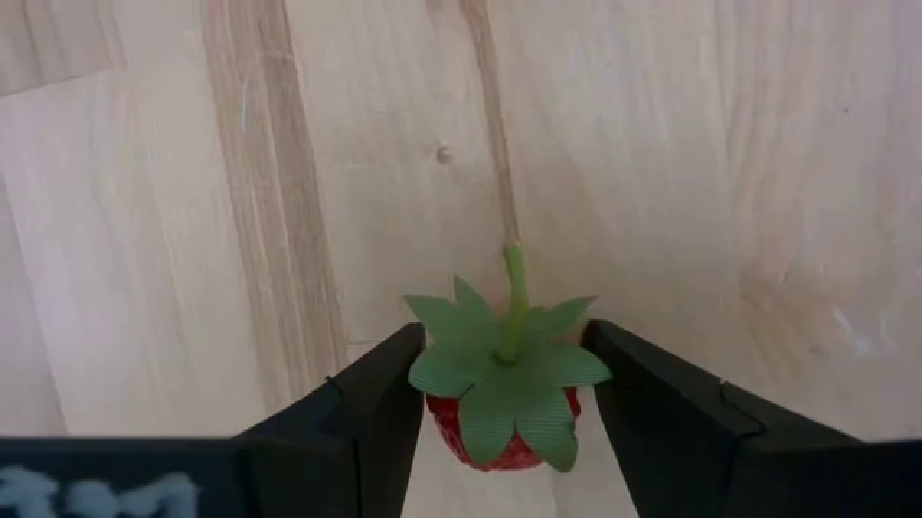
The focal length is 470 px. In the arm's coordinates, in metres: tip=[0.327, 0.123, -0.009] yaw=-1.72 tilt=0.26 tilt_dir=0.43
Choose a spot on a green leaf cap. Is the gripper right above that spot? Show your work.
Green leaf cap: at (506, 360)
Spot straight below the gripper: (507, 340)
Offset right in the image ≈ 0.000 m
Offset up in the image ≈ -0.002 m
Image right, in the arm's axes = (cos(yaw), sin(yaw)) = (cos(-1.72), sin(-1.72)) = (-0.149, -0.989)
Image up, in the arm's axes = (-sin(yaw), cos(yaw)) = (0.989, -0.149)
Move = offset right · image right + offset up · image up = 0.000 · (-0.149, -0.989) + (-0.002) · (0.989, -0.149) = (-0.002, 0.000) m
Goal = tip + move = (0.327, 0.123) + (-0.002, 0.000) = (0.325, 0.123) m
Distance to move = √((-0.002)² + 0.000²) = 0.002 m
Lined up (within 0.02 m)? 0.002 < 0.02, so yes
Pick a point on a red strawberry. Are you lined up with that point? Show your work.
Red strawberry: at (496, 389)
Spot straight below the gripper: (507, 340)
Offset right in the image ≈ -0.002 m
Offset up in the image ≈ -0.006 m
Image right, in the arm's axes = (cos(yaw), sin(yaw)) = (cos(-1.72), sin(-1.72)) = (-0.149, -0.989)
Image up, in the arm's axes = (-sin(yaw), cos(yaw)) = (0.989, -0.149)
Move = offset right · image right + offset up · image up = -0.002 · (-0.149, -0.989) + (-0.006) · (0.989, -0.149) = (-0.006, 0.003) m
Goal = tip + move = (0.327, 0.123) + (-0.006, 0.003) = (0.321, 0.126) m
Distance to move = √((-0.006)² + 0.003²) = 0.007 m
Lined up (within 0.02 m)? 0.007 < 0.02, so yes
